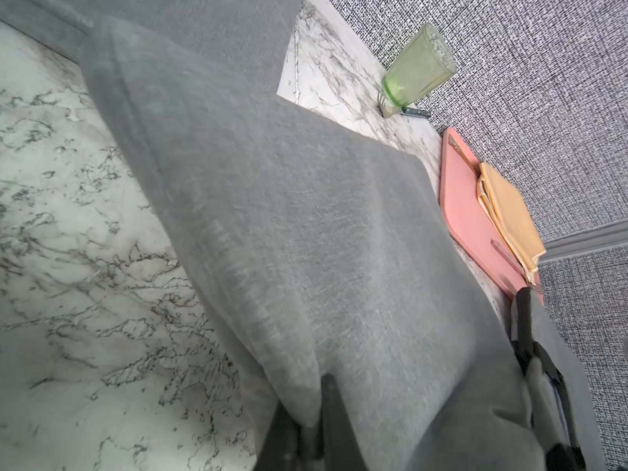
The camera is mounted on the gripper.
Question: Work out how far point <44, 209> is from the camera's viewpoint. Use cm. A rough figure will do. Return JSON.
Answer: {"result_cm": 14}

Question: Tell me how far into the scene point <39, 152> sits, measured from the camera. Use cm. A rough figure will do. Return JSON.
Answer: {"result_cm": 14}

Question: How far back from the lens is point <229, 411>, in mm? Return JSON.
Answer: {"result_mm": 166}

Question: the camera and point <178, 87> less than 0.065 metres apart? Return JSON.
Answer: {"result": false}

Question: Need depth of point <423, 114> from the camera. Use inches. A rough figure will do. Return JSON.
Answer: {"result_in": 21}

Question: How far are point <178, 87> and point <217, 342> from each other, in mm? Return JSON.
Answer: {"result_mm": 144}

